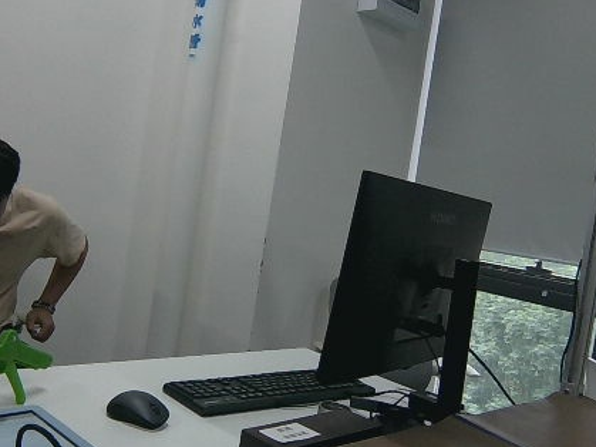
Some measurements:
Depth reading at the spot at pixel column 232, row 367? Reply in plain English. It's about 1.45 m away.
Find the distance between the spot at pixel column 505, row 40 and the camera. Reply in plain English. Somewhere near 2.74 m.
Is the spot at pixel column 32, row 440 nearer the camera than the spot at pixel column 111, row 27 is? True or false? true
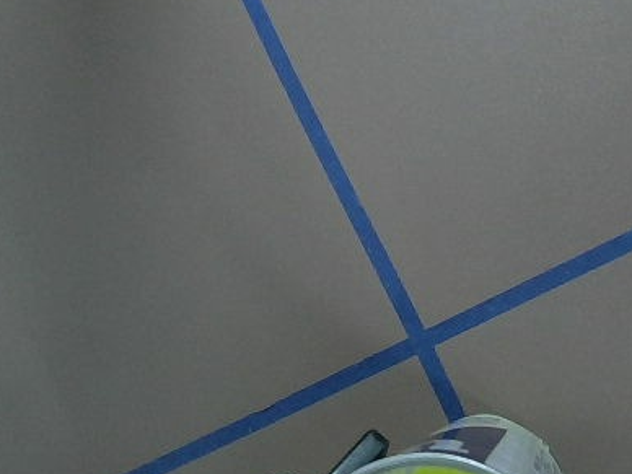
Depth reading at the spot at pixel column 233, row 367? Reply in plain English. It's about 0.43 m away.
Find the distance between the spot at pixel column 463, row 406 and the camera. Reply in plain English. Somewhere near 0.39 m.
